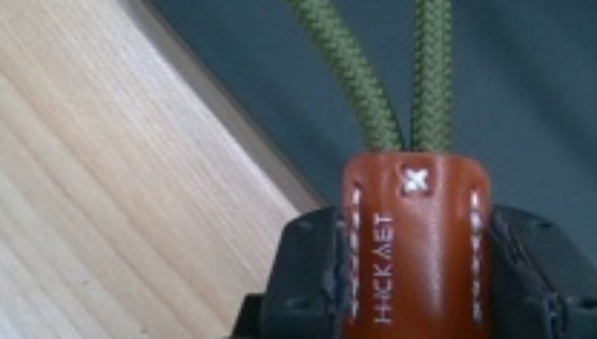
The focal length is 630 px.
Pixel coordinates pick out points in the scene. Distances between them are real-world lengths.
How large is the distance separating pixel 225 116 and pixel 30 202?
7.5 cm

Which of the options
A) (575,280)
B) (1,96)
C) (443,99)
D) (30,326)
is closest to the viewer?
(575,280)

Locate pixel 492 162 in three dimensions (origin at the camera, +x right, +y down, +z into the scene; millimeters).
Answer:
(70, -3, 220)

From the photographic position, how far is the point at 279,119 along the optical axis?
23.1cm

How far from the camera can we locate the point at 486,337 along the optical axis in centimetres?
9.2

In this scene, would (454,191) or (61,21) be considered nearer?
(454,191)

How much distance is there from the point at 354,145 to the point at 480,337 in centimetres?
13.9

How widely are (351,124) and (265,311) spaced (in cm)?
15.8

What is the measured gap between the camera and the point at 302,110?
0.759 feet

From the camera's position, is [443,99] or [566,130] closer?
[443,99]

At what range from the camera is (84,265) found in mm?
223

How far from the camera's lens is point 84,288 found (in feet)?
0.725

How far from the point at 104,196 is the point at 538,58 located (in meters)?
0.165

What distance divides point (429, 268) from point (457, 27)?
16.2 centimetres

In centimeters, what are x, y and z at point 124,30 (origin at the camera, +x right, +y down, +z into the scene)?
(-6.3, -5.1, 24.4)

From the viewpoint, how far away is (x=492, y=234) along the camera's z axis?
0.096 metres

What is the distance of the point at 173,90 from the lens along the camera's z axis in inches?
9.31

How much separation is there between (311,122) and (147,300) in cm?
8.5

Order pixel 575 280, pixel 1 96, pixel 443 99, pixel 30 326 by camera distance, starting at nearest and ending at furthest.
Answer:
pixel 575 280
pixel 443 99
pixel 30 326
pixel 1 96

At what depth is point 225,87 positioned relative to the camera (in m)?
0.236

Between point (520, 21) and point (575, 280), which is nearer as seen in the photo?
point (575, 280)

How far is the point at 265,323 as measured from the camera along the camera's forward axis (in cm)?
7.5

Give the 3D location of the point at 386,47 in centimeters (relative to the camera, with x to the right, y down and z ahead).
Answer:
(3.3, -4.5, 23.5)
